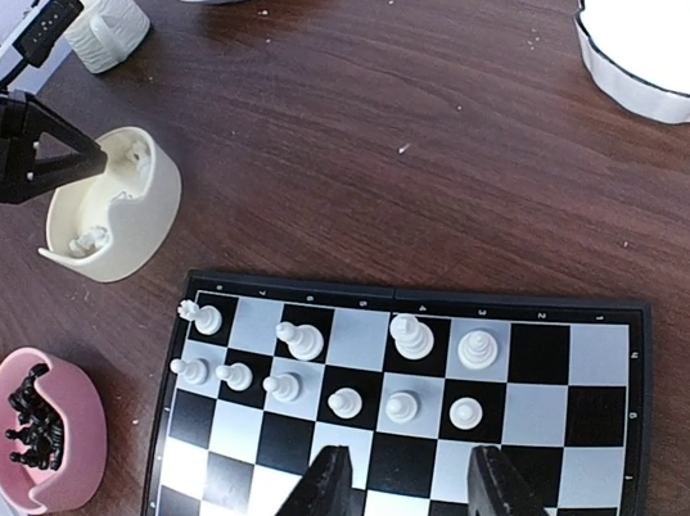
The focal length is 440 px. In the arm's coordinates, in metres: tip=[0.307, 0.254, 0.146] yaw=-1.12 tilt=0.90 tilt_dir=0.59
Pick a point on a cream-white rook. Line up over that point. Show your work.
Cream-white rook: at (306, 342)
Going straight down, the gripper lands at: (450, 453)
Error right in the image ≈ -0.072 m
Error up in the image ≈ 0.058 m
Image right, in the arm's axes = (cos(yaw), sin(yaw)) = (cos(-1.12), sin(-1.12)) = (0.436, -0.900)
Image up, in the arm's axes = (-sin(yaw), cos(yaw)) = (0.900, 0.436)
Move = error right × image right + error up × image up = -0.072 × (0.436, -0.900) + 0.058 × (0.900, 0.436) = (0.021, 0.090) m
New position = tip + move = (0.307, 0.254) + (0.021, 0.090) = (0.328, 0.344) m
Distance to move = √(0.021² + 0.090²) = 0.092 m
Lined up before moving (within 0.02 m)? 0.092 ≥ 0.02, so no
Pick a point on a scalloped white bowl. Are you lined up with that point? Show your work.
Scalloped white bowl: at (662, 51)
Going straight down, the gripper lands at: (450, 453)
Error right in the image ≈ 0.193 m
Error up in the image ≈ 0.270 m
Image right, in the arm's axes = (cos(yaw), sin(yaw)) = (cos(-1.12), sin(-1.12)) = (0.436, -0.900)
Image up, in the arm's axes = (-sin(yaw), cos(yaw)) = (0.900, 0.436)
Move = error right × image right + error up × image up = 0.193 × (0.436, -0.900) + 0.270 × (0.900, 0.436) = (0.327, -0.056) m
New position = tip + move = (0.307, 0.254) + (0.327, -0.056) = (0.634, 0.198) m
Distance to move = √(0.327² + (-0.056)²) = 0.332 m
Lined up (within 0.02 m)? 0.332 ≥ 0.02, so no
